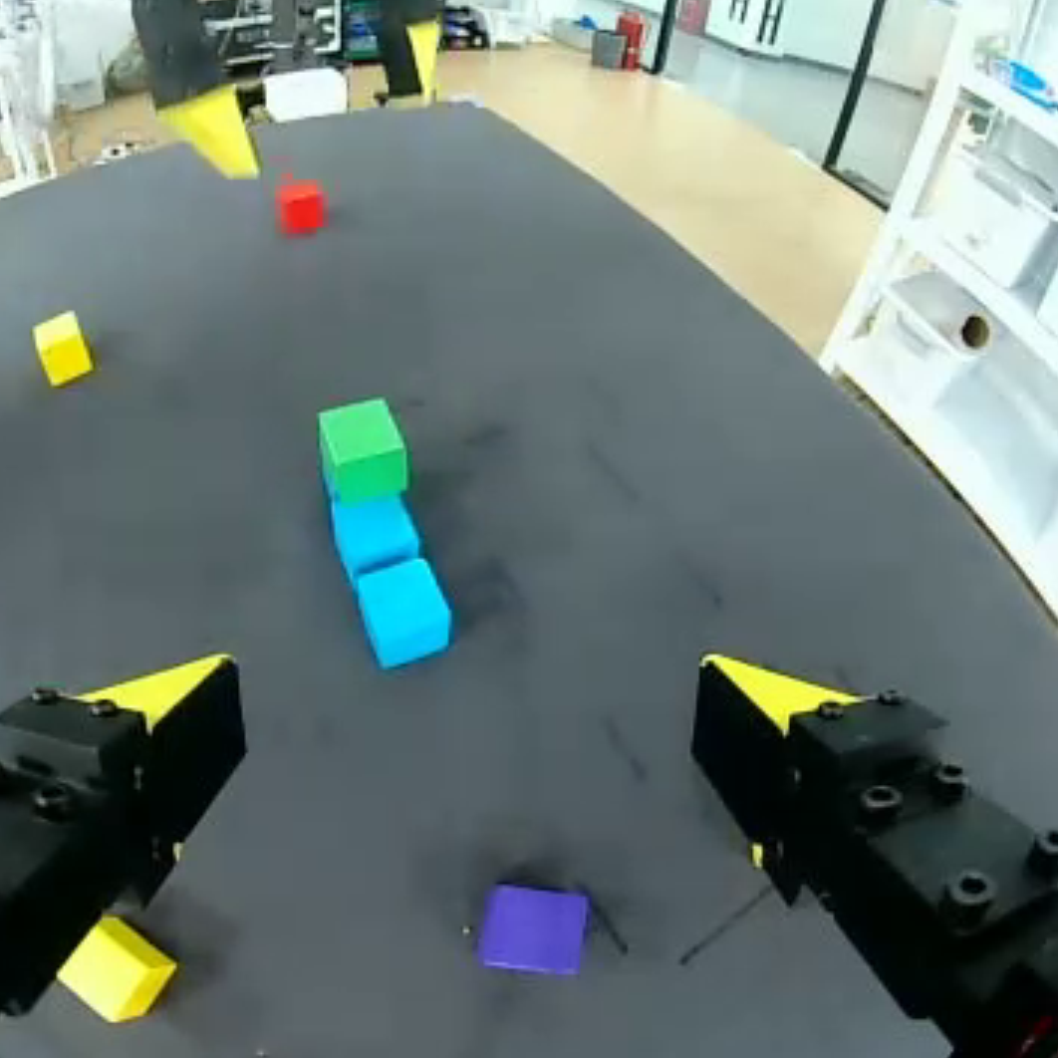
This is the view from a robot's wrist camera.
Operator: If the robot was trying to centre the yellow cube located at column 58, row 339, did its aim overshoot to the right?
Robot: yes
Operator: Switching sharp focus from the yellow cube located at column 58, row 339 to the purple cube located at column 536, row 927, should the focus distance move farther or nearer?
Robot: nearer
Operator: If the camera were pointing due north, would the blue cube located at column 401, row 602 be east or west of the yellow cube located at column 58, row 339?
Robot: east
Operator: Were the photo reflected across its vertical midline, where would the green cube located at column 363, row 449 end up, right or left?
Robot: right
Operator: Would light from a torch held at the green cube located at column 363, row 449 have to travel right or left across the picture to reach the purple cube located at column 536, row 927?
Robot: right
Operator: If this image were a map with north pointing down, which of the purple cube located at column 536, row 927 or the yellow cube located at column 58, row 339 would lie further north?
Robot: the purple cube
